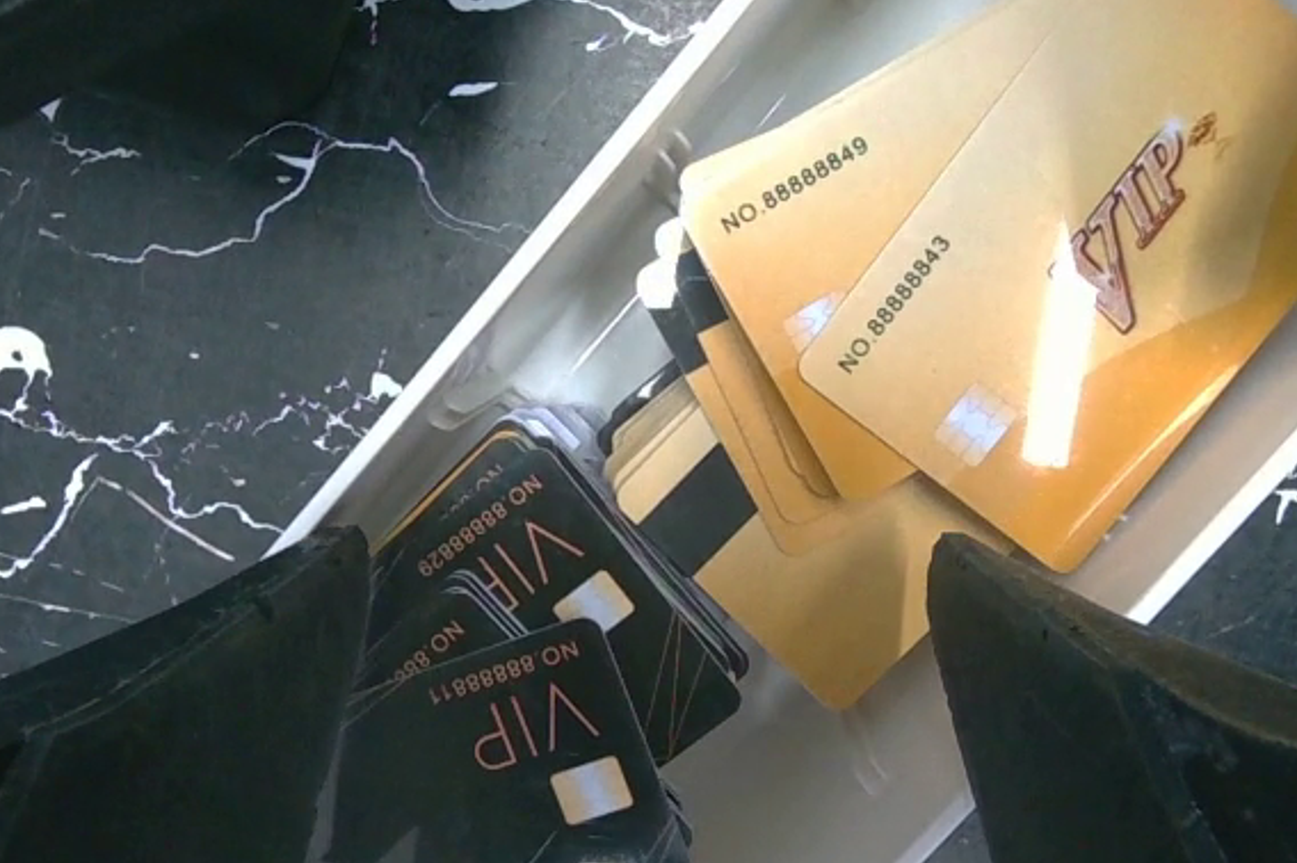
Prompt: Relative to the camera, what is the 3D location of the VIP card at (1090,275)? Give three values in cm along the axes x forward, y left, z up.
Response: (14.8, -6.5, 2.5)

